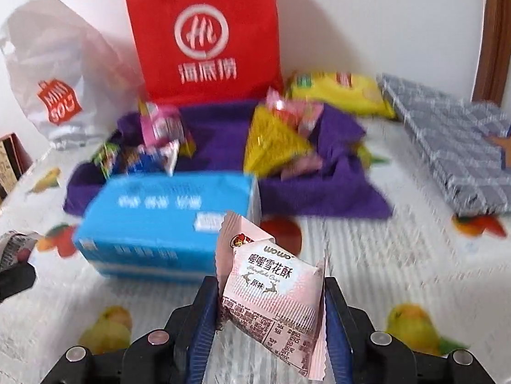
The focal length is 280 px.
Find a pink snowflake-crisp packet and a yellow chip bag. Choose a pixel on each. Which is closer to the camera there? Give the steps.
Pink snowflake-crisp packet: at (273, 292), depth ≈ 9.9 cm
Yellow chip bag: at (354, 93), depth ≈ 42.1 cm
Depths: 9.9 < 42.1
Closer: pink snowflake-crisp packet
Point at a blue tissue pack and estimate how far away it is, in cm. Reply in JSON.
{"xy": [153, 226], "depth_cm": 20.0}
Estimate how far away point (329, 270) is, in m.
0.232
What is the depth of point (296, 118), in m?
0.329
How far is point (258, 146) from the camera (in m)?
0.274
